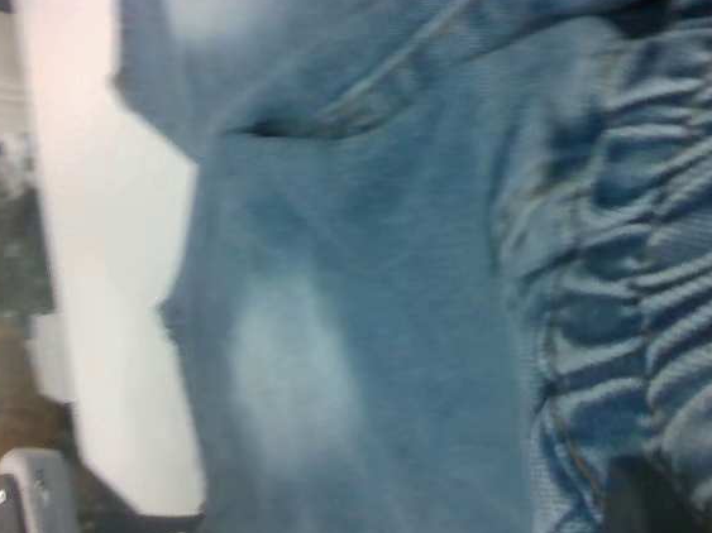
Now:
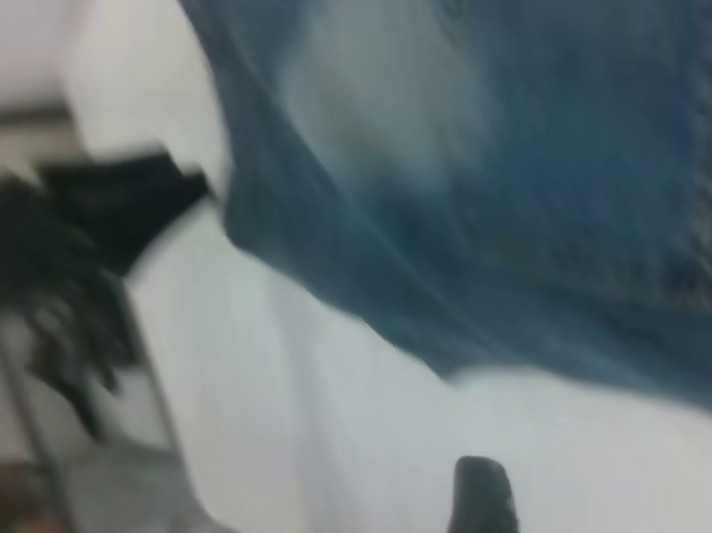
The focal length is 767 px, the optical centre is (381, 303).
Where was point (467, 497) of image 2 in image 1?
on the gripper
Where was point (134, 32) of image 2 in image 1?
out of view
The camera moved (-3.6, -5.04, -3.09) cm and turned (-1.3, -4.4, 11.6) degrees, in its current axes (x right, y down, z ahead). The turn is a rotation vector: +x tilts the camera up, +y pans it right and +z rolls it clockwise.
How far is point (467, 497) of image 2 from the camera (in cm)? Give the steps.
Match in image 1: it moves with the camera, so can't triangulate
Depth ≈ 10.9 cm
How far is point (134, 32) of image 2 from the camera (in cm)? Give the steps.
Match in image 1: out of view, so can't triangulate
Depth ≈ 64.8 cm
